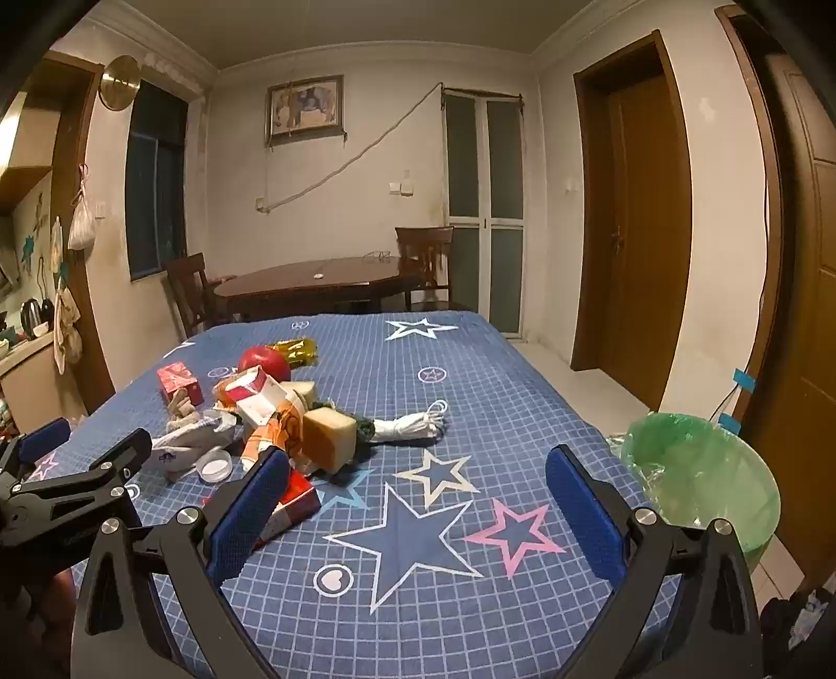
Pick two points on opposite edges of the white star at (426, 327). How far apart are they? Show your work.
True span ≈ 13.4 cm
Edge pixels: (396, 329), (457, 327)
Apparent span = √((457 - 396)² + (329 - 327)²) = 61 px
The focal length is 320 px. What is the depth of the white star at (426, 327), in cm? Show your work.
Depth = focal length × true span / apparent span = 320 × 13.4 / 61 = 70.3 cm
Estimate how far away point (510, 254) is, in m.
2.518
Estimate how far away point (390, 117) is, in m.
1.919
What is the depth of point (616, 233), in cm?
176.5
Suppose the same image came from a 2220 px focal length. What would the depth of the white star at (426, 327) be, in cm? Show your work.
Depth = focal length × true span / apparent span = 2220 × 13.4 / 61 = 487.7 cm
